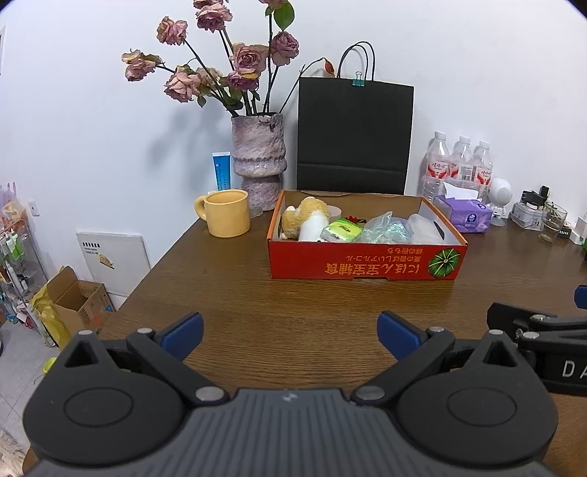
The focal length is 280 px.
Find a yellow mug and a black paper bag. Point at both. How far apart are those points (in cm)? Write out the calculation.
Yellow mug: pixel (226, 213), depth: about 53.7 cm
Black paper bag: pixel (354, 136), depth: about 55.4 cm
Offset in the image plane: about 32.0 cm
Depth offset = 55.4 - 53.7 = 1.7 cm
Total distance = sqrt(offset in the image plane^2 + depth offset^2) = sqrt(32.0^2 + 1.7^2) = 32.0 cm
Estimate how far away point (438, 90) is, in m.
0.56
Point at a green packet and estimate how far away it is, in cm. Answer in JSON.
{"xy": [341, 230], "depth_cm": 44.1}
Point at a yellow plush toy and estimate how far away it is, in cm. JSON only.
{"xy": [306, 217], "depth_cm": 47.0}
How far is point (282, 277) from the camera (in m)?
0.44
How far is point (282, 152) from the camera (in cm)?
62.8
